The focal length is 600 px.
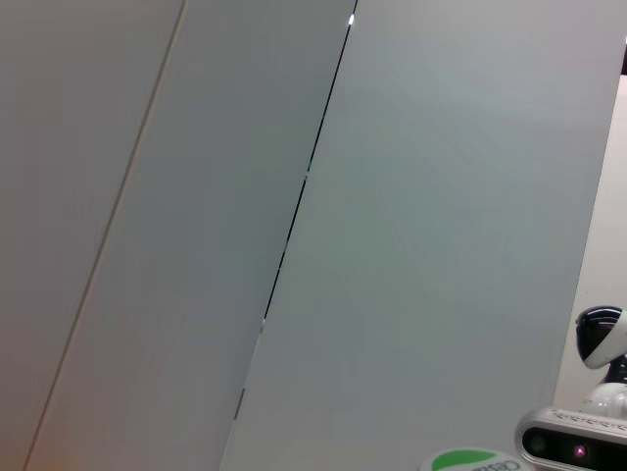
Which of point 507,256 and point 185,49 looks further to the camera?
point 507,256

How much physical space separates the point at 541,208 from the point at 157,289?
0.509m

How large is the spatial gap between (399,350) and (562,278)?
23.0 centimetres

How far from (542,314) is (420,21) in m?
0.461

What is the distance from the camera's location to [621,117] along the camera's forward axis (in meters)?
2.724

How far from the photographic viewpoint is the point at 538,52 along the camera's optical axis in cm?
84.0

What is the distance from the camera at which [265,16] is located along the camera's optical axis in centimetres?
68.3

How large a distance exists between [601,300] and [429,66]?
1833 millimetres

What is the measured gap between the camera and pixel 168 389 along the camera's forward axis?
657mm

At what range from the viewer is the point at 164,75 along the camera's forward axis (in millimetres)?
535

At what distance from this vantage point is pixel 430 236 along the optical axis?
826 millimetres

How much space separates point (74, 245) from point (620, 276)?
2.345m

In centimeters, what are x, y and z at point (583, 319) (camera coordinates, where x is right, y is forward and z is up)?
(92.8, 202.1, -27.3)

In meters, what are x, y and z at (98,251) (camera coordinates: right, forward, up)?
(-0.173, 0.501, -0.011)

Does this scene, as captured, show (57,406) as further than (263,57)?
No

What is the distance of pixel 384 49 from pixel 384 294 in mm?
373

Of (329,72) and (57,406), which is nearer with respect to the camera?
(57,406)

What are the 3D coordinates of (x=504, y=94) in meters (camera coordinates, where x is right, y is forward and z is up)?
(0.276, 0.840, 0.200)

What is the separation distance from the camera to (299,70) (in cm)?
79.8

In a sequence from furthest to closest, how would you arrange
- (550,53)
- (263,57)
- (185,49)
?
(550,53), (263,57), (185,49)

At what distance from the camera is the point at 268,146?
0.758 m

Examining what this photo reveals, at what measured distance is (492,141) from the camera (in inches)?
32.70

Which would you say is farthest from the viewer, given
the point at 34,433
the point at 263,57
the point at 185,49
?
the point at 263,57
